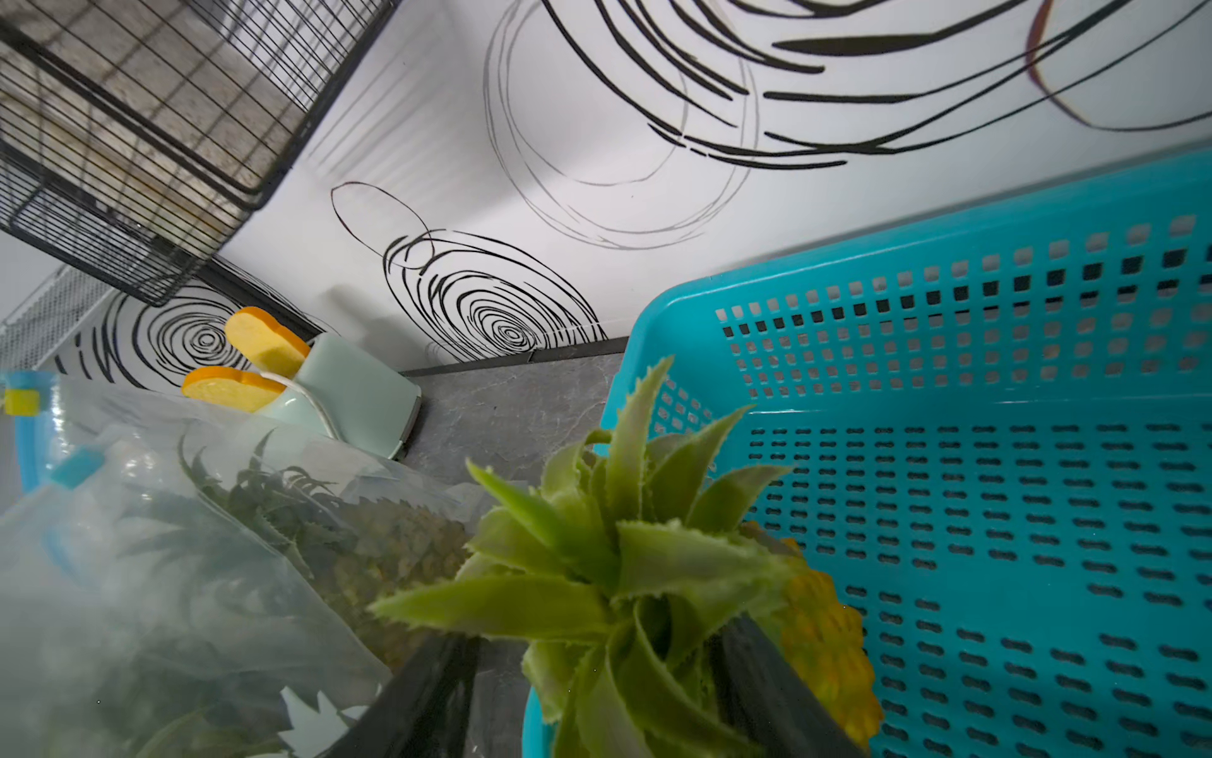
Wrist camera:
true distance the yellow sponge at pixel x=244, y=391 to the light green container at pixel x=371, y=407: 13.8 cm
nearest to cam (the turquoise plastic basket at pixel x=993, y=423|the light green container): the turquoise plastic basket
